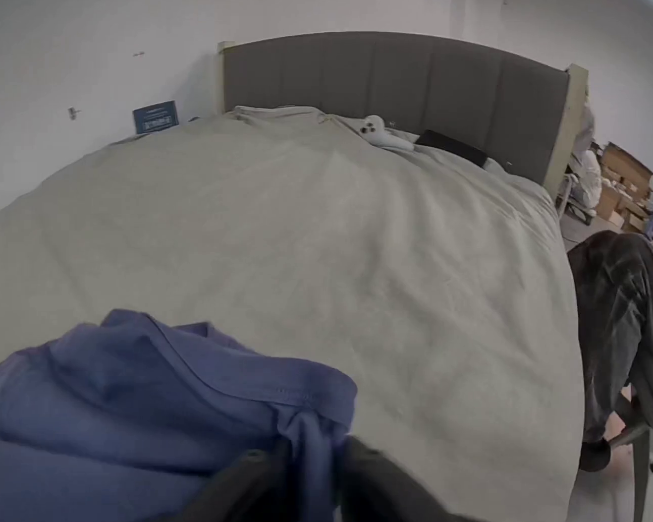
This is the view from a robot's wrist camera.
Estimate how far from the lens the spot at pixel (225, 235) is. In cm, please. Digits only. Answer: 26.8
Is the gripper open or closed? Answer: Closed on blue fabric
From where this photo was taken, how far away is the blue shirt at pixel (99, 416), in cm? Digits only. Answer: 9.9
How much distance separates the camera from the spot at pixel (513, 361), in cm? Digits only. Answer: 17.0
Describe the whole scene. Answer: A bed with a pale grey-green cover and a dark grey padded headboard stands against a white wall, with a small white object and a black object lying near the headboard. In the foreground, a dark gripper holds a bunched blue garment. To the right are a chair with dark, shiny material over it and, further back, some cardboard boxes.
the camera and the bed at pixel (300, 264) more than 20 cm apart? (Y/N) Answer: Y
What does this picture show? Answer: A blue garment is held by a dark gripper over a bed with a pale grey-green cover and a dark grey headboard.
